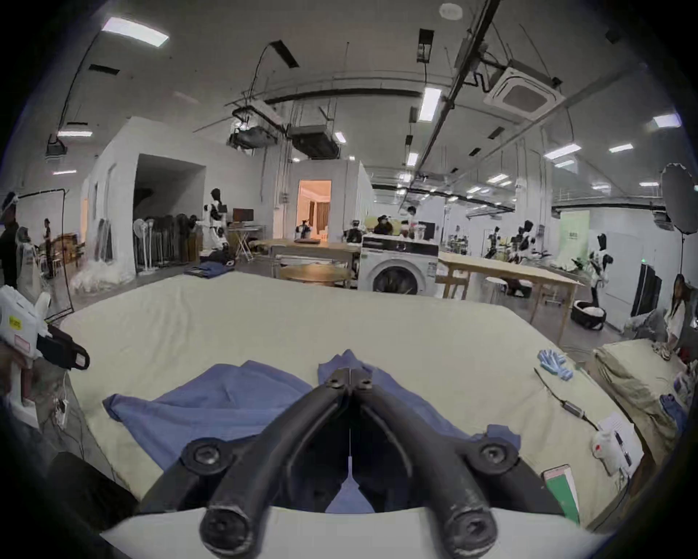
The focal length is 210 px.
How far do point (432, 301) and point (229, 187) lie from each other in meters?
5.840

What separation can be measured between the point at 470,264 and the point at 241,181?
242.26 inches

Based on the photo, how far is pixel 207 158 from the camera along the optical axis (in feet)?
12.242

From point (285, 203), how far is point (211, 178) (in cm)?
265.9

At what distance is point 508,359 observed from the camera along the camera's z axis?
492 millimetres

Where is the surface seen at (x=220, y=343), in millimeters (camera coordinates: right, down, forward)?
(-356, 177, 482)

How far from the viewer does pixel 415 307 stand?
93.0cm

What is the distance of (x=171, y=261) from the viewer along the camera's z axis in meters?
3.619

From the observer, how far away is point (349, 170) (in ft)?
19.444

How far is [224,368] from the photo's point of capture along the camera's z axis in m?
0.374

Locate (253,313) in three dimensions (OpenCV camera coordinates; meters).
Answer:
(-0.351, 0.124, 0.702)

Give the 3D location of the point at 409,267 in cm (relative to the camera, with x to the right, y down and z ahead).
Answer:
(45.0, -9.2, 148.7)

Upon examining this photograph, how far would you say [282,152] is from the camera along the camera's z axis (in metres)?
5.469

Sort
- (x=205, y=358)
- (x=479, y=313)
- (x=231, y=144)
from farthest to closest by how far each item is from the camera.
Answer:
(x=231, y=144) > (x=479, y=313) > (x=205, y=358)

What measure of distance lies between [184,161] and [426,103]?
513.6cm

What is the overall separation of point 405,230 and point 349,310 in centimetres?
131.9

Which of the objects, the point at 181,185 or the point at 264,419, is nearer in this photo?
the point at 264,419

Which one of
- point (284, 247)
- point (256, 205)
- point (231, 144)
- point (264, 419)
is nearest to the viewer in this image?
point (264, 419)

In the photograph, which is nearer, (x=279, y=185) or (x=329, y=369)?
(x=329, y=369)

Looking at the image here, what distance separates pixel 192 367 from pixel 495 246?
23.280ft

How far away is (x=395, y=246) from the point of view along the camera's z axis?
1465mm

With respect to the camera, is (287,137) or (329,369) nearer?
(329,369)

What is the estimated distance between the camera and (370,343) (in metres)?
0.596
